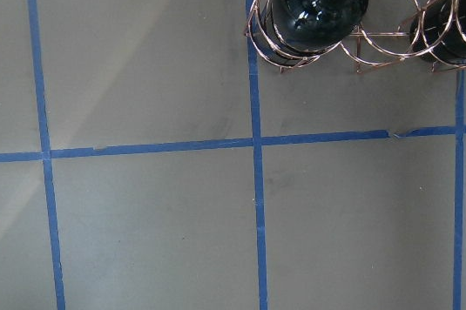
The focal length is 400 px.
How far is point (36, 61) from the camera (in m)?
0.453
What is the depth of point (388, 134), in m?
0.468
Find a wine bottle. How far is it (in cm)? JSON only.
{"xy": [318, 3], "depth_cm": 28.0}
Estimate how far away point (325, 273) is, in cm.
48.6
